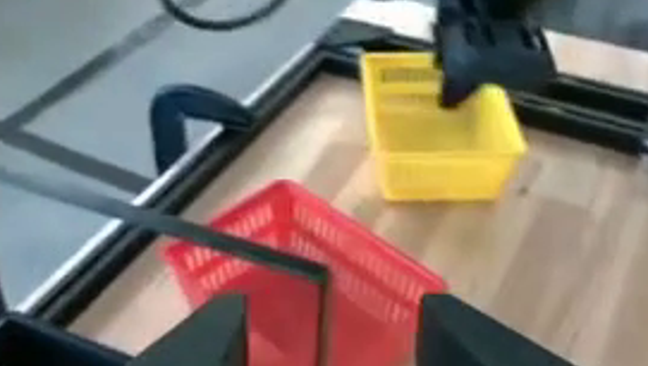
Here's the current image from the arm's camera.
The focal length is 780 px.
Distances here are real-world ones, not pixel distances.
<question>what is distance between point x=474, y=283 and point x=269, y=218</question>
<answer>15.3 centimetres</answer>
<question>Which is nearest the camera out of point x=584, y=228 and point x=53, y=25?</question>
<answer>Point x=584, y=228</answer>
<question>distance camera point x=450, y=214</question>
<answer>61.2 centimetres</answer>
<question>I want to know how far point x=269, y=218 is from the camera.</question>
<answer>55.6 centimetres</answer>
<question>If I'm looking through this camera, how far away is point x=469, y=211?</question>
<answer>61.5 centimetres</answer>
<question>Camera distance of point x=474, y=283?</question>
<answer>55.5 centimetres</answer>
